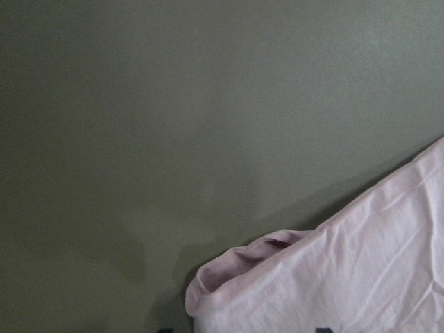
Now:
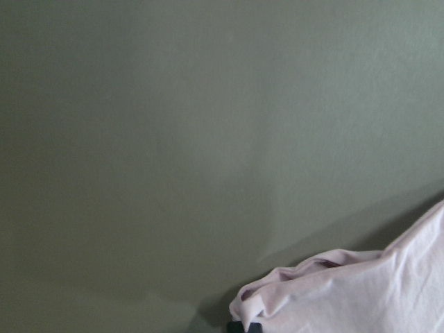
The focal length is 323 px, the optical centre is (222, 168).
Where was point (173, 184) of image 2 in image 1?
[145, 156]
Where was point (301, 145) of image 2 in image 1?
[258, 125]
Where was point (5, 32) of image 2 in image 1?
out of view
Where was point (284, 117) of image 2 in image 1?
[243, 101]
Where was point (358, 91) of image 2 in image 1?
[308, 80]
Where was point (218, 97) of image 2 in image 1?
[186, 81]
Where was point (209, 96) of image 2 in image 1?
[178, 80]
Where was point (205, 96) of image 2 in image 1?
[174, 80]
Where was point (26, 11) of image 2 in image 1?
out of view
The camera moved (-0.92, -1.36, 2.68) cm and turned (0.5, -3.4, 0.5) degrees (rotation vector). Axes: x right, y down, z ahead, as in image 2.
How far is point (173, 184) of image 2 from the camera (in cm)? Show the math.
Match in image 1: (145, 156)
Lens distortion: small
With the camera's turn undone = (145, 156) rotated by (-0.5, 3.4, -0.5) degrees = (165, 160)
Shift in y = 160 − 184 = -24 px
Pixels from centre = 160 − 168 = -8 px
Depth = (focal length × move down − pixels from centre × move ahead) / shift = (323 × (-1.36) − (-8) × 2.68) / (-24) = (-439.28 − (-21.44)) / (-24) = -417.84 / (-24) = 17.4 cm
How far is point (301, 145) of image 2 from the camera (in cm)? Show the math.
Match in image 1: (258, 125)
Lens distortion: small
With the camera's turn undone = (258, 125) rotated by (-0.5, 3.4, -0.5) degrees = (277, 127)
Shift in x = 277 − 301 = -24 px
Pixels from centre = 277 − 222 = 55 px
Depth = (focal length × move right − pixels from centre × move ahead) / shift = (323 × (-0.92) − 55 × 2.68) / (-24) = (-297.16 − 147.4) / (-24) = -444.56 / (-24) = 18.5 cm
